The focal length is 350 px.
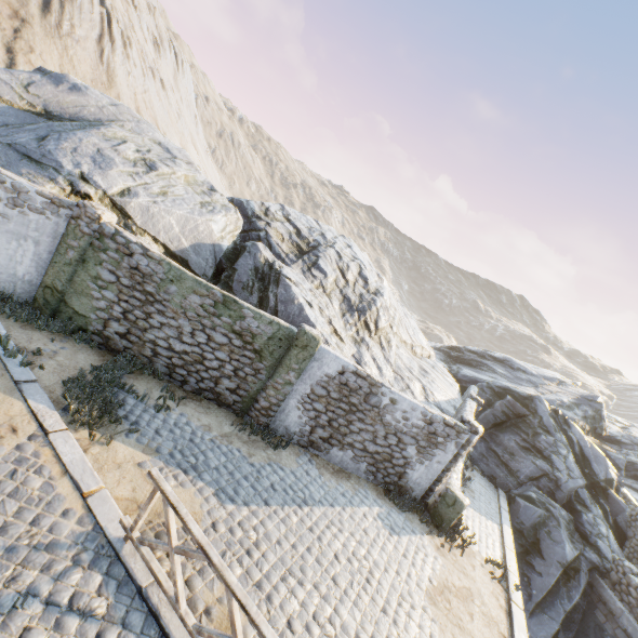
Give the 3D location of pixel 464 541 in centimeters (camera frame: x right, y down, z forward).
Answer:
(444, 678, 1081)

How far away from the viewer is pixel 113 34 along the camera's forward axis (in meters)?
30.2

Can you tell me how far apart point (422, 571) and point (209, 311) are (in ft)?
27.6

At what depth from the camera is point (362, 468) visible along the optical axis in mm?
10806

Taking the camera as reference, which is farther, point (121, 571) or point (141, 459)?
point (141, 459)

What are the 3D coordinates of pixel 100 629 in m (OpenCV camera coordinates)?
(-2.71, 3.84, 4.31)

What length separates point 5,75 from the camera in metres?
11.2

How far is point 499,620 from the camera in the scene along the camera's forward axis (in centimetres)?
874

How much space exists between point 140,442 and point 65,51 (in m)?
33.1

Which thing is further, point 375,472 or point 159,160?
point 159,160

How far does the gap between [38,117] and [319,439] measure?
13.8 m

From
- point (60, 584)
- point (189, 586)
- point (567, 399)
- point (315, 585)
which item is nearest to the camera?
point (60, 584)

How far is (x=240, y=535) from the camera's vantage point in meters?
6.61

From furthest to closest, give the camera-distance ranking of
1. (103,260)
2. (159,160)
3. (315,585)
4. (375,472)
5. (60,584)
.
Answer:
(159,160) > (375,472) > (103,260) > (315,585) > (60,584)

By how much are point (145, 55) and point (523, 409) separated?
49585mm

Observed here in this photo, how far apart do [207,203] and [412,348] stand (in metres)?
15.7

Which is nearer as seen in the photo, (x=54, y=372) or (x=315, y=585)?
(x=315, y=585)

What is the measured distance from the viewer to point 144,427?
299 inches

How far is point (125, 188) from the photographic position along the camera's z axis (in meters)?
10.1

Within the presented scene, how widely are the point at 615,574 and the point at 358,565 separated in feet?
45.2

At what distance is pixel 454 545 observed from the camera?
1054cm

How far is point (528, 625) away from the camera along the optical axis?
45.8 ft

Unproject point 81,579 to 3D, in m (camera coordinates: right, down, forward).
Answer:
(-3.17, 3.47, 4.64)
